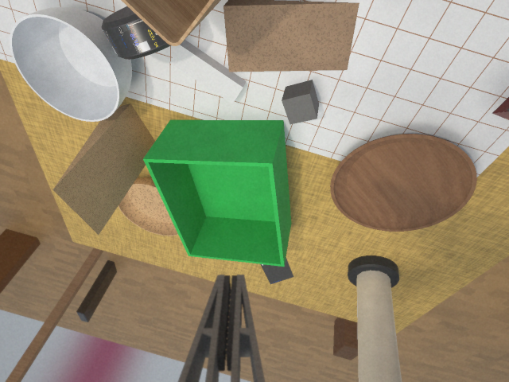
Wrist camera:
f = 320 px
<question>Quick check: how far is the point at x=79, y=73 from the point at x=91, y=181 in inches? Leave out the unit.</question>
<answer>6.1</answer>
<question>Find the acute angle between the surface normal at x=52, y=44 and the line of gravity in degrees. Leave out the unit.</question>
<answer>63</answer>
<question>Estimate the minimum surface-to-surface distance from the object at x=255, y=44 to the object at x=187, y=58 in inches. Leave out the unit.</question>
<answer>0.4</answer>
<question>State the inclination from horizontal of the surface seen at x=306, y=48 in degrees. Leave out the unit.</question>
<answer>10</answer>
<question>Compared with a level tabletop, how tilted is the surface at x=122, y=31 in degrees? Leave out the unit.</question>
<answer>2</answer>
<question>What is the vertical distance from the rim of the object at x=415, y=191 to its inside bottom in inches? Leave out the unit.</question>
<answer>0.6</answer>
